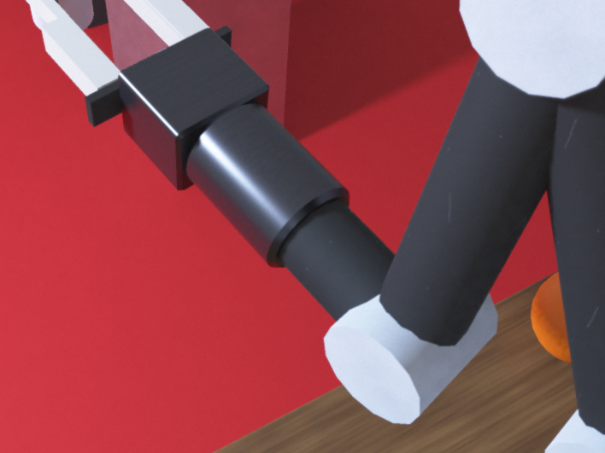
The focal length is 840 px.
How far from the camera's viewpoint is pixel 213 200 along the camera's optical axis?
421 millimetres

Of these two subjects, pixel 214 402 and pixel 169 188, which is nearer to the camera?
pixel 214 402

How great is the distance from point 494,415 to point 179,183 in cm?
24.0

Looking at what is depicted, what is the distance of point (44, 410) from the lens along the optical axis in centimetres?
149.1

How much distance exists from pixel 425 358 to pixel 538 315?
0.193 m

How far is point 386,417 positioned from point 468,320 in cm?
6.5

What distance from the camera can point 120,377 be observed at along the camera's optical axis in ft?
5.064

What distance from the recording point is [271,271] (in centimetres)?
172.3

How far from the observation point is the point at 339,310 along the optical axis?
1.268 feet

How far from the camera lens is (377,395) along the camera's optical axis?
37.9 cm

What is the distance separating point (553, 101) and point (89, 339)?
142.8cm

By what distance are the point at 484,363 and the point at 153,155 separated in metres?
0.250

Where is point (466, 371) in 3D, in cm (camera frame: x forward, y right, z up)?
(53.4, 10.5, -9.2)

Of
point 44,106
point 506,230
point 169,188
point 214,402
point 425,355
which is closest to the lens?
point 506,230

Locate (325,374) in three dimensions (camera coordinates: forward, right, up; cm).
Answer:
(157.3, 4.2, -27.8)

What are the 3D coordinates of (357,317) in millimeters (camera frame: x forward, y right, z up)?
(366, 24, -40)

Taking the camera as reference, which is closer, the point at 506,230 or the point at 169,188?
the point at 506,230

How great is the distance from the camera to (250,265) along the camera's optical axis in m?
1.730

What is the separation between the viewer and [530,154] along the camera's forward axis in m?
0.289

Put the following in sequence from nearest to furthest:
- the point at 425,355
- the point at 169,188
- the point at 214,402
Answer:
the point at 425,355 → the point at 214,402 → the point at 169,188

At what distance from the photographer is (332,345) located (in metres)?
0.382

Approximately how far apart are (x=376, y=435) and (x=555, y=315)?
5.17 inches
